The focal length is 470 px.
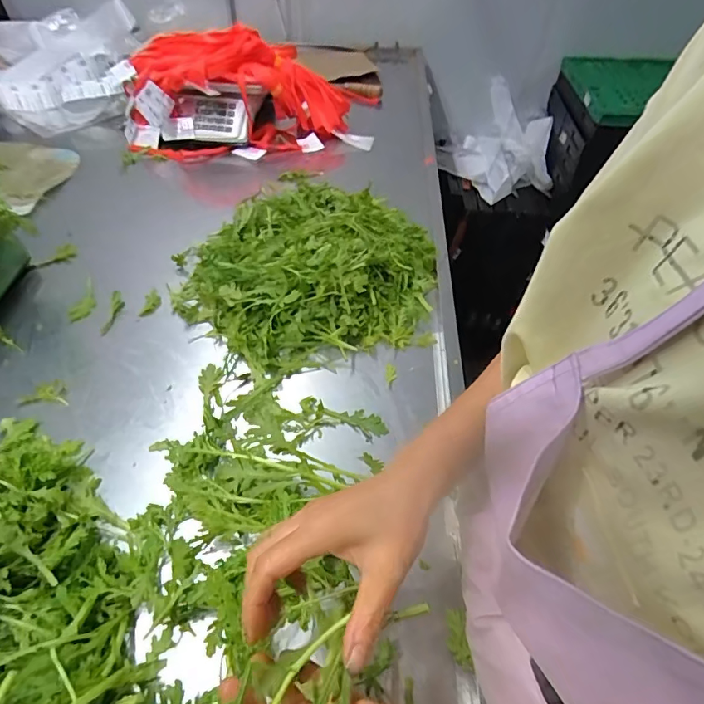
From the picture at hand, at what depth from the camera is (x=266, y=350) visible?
0.553 meters

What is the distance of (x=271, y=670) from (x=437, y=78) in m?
1.513

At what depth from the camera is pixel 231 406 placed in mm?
509

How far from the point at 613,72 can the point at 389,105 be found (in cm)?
64.5

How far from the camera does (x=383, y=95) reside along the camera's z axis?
3.663 feet

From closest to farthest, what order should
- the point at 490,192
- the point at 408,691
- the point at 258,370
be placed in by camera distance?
the point at 408,691, the point at 258,370, the point at 490,192

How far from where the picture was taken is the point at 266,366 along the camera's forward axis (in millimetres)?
553

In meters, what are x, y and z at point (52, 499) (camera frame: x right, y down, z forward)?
(-0.267, 0.132, 0.403)

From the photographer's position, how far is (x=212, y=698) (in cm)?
33.4

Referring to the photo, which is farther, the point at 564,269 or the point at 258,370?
the point at 258,370

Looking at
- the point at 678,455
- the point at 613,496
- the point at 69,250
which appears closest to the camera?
the point at 678,455

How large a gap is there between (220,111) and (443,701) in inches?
38.25

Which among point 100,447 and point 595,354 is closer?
point 595,354

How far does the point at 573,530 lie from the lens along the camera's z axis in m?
0.236

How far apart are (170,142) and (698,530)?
964mm

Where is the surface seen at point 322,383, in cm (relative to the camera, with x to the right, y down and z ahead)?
(-3.6, 3.9, 55.2)

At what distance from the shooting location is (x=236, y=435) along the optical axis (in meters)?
0.495

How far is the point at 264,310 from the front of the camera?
22.74 inches

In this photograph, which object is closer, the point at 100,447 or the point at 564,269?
the point at 564,269

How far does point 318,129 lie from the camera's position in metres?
0.931

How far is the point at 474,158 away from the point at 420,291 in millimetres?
863

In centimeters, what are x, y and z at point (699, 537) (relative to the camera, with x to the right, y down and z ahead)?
(12.6, 6.8, 16.7)

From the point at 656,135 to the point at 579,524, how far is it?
0.182 meters
